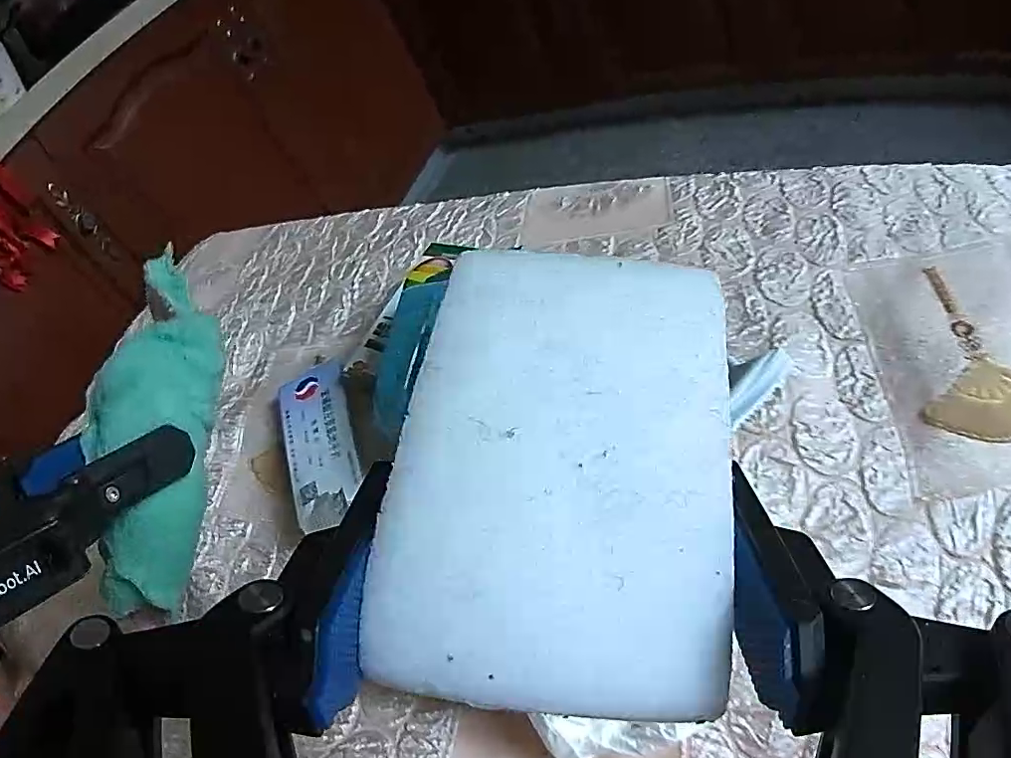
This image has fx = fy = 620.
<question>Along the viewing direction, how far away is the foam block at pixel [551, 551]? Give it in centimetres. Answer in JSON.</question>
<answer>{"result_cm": 8.8}</answer>
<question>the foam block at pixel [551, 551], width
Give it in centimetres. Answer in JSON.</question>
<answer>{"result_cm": 5.5}</answer>
